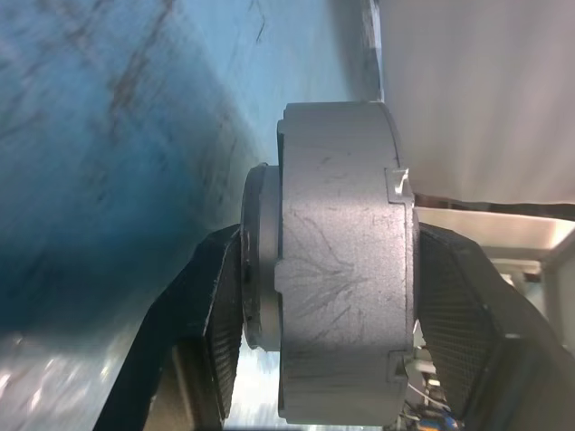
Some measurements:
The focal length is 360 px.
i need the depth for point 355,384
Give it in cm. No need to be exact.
8 cm.
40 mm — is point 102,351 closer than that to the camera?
No.
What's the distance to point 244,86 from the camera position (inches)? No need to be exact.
6 in.
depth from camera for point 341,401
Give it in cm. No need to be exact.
9 cm.
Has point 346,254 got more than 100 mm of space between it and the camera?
No.
